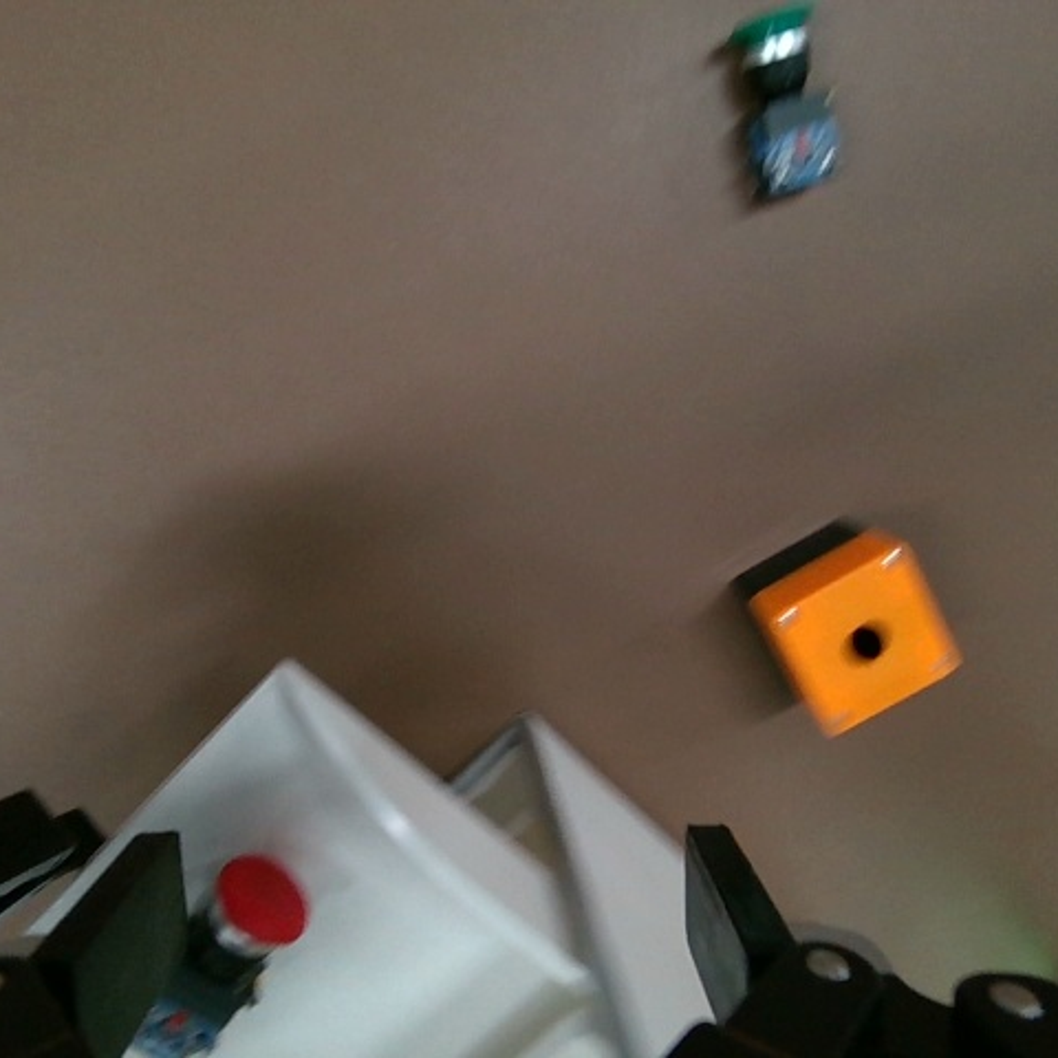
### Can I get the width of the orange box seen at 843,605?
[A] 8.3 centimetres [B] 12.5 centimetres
A

